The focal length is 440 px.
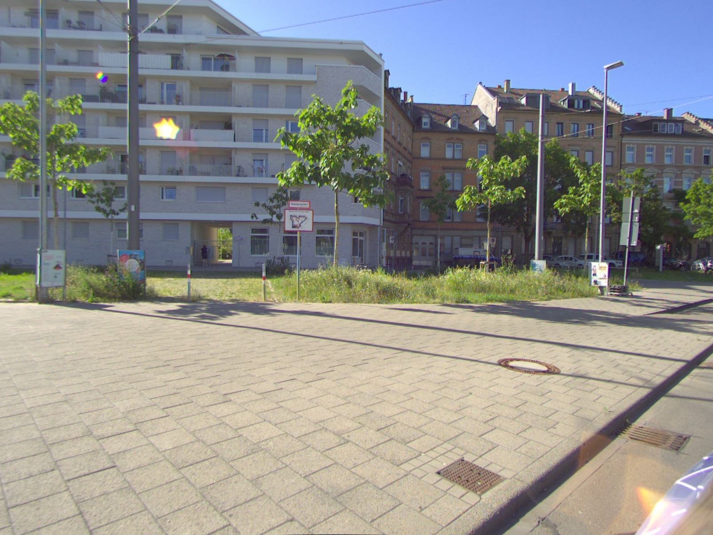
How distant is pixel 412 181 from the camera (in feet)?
155

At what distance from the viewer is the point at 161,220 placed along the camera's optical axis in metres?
36.2

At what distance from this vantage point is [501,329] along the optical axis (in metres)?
8.41

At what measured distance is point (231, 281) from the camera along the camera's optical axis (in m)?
17.5

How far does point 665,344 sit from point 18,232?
43.0 m

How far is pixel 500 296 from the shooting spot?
13.6m

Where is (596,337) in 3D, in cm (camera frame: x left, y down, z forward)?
(-424, 120, 805)

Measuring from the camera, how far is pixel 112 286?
36.6 ft

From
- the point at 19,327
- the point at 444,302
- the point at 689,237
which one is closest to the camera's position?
the point at 19,327

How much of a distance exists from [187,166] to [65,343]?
106ft

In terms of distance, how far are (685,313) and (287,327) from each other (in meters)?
11.6

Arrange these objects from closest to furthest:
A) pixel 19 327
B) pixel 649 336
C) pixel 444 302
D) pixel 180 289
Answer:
1. pixel 19 327
2. pixel 649 336
3. pixel 444 302
4. pixel 180 289

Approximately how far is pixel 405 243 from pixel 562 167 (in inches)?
741

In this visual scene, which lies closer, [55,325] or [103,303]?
[55,325]

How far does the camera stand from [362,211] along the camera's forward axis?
37.4 meters

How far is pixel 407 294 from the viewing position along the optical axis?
13324 millimetres

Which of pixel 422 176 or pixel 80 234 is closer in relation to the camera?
pixel 80 234

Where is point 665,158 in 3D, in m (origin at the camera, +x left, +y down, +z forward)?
(-38.50, -13.03, 56.99)

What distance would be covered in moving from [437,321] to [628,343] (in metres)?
3.25

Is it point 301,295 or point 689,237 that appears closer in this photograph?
point 301,295

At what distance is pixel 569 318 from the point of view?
33.3ft

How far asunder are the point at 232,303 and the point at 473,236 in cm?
4719

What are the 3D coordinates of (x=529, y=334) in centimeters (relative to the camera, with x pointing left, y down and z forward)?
(-306, 114, 801)
